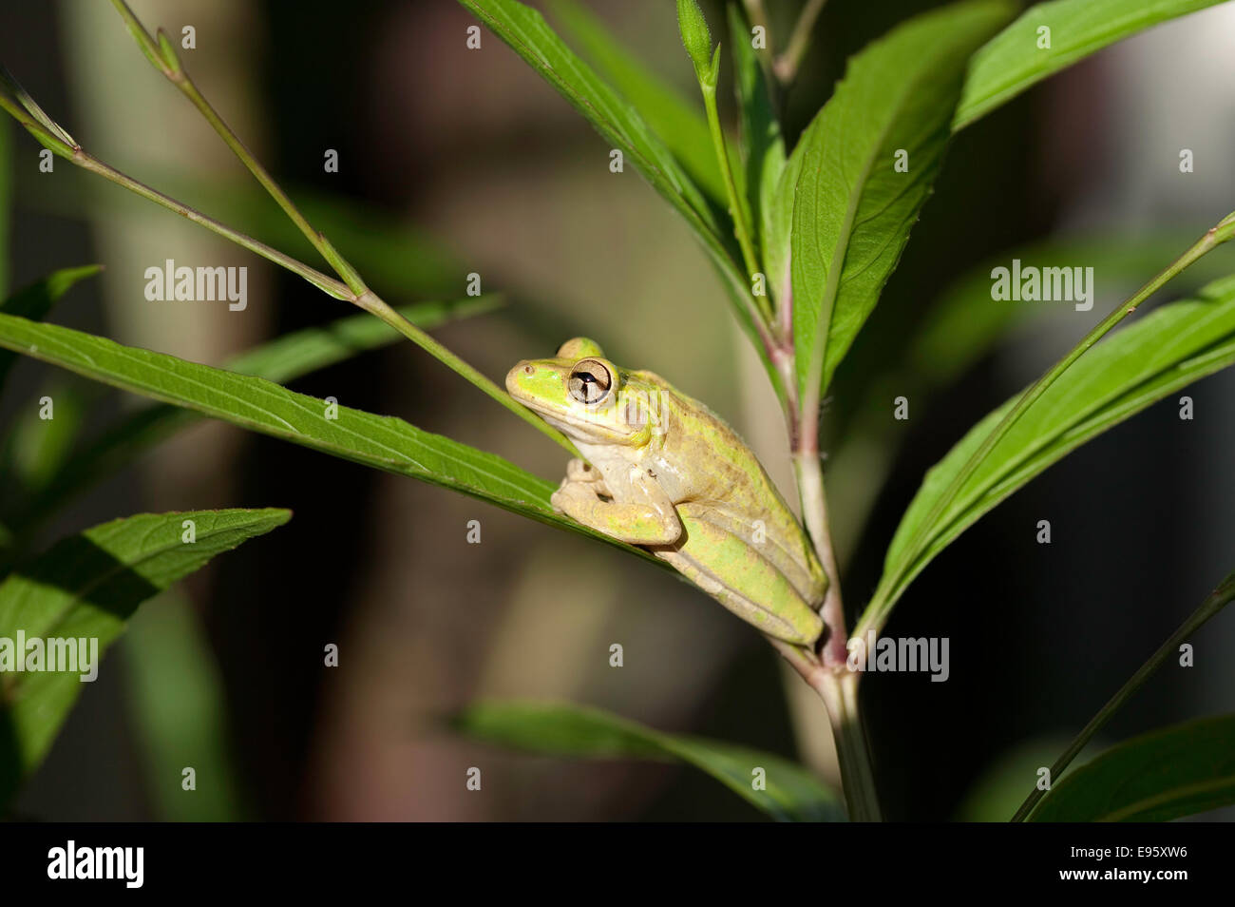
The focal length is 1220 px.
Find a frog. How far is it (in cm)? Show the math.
Pixel: (674, 486)
Opposite edges: (523, 359), (823, 622)
Size in pixels = √((823 - 523)² + (622 - 359)²) = 399 px
Actual size ≈ 5.0 cm
Depth = focal length × actual size / size in pixels = 1220 × 5.0 / 399 = 15.3 cm
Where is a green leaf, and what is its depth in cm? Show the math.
Pixel: (651, 745)
Opposite edges: (462, 712), (836, 800)
Size in pixels = √((836 - 462)² + (800 - 712)²) = 384 px
Actual size ≈ 5.3 cm
Depth = focal length × actual size / size in pixels = 1220 × 5.3 / 384 = 16.8 cm
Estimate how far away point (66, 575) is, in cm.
13.0
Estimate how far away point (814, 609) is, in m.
0.137
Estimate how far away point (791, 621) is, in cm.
13.2
